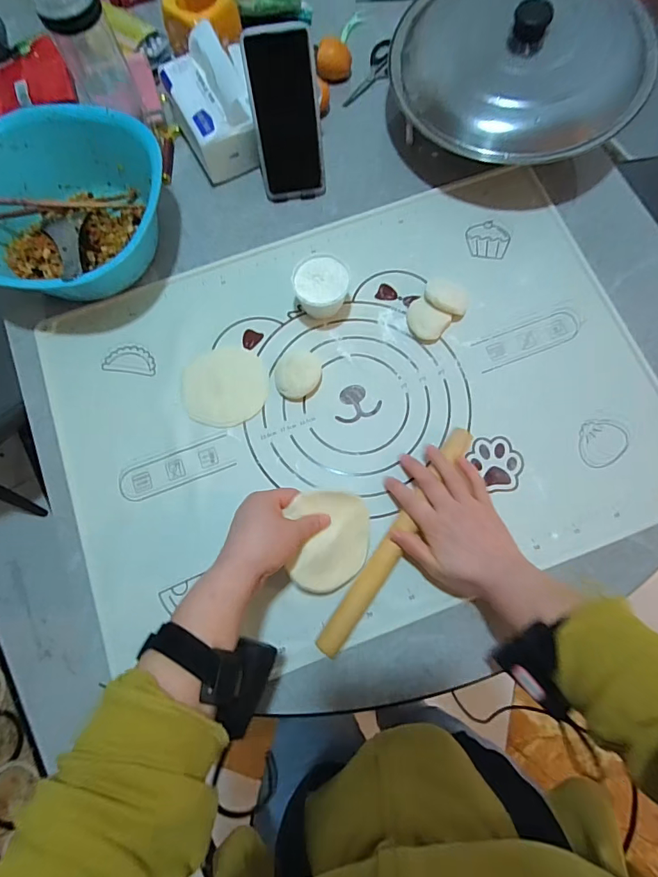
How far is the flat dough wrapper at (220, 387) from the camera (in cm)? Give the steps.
Endpoints: (182, 387), (268, 387)
Physical size ≈ 10.4 cm
Size in pixels = 268 - 182 = 86 px
Focal length ≈ 440 px
Distance = focal length * physical size / size in pixels = 440 * 10.4 / 86 = 53.2 cm
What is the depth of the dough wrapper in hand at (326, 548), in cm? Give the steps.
Endpoints: (327, 491), (327, 594)
Physical size ≈ 10.8 cm
Size in pixels = 594 - 491 = 103 px
Distance = focal length * physical size / size in pixels = 440 * 10.8 / 103 = 46.1 cm
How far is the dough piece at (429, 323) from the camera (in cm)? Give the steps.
Endpoints: (407, 310), (443, 333)
Physical size ≈ 5.3 cm
Size in pixels = sqrt((443 - 407)^2 + (333 - 310)^2) = 43 px
Distance = focal length * physical size / size in pixels = 440 * 5.3 / 43 = 54.2 cm
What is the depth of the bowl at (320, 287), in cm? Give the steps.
Endpoints: (321, 255), (321, 319)
Physical size ≈ 7.9 cm
Size in pixels = 319 - 255 = 64 px
Distance = focal length * physical size / size in pixels = 440 * 7.9 / 64 = 54.3 cm
